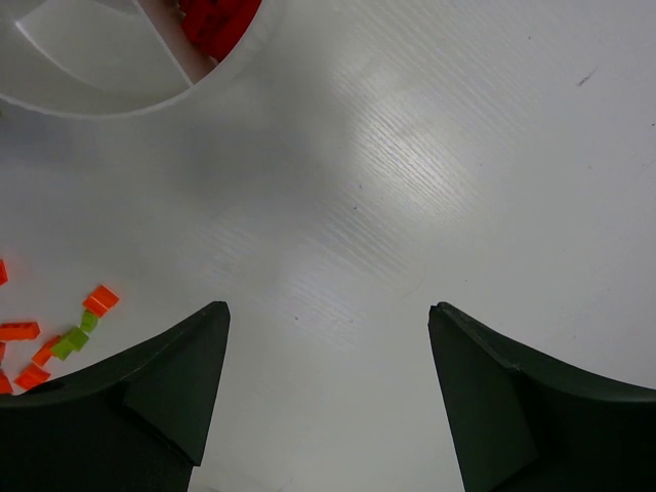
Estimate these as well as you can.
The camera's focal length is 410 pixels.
the lime-green lego located at 89,320 distance from fingertips - 21 cm
the orange lego located at 104,299 left-right relation to gripper - Left
the orange lego located at 104,299 along-axis offset from fingertips - 8 cm
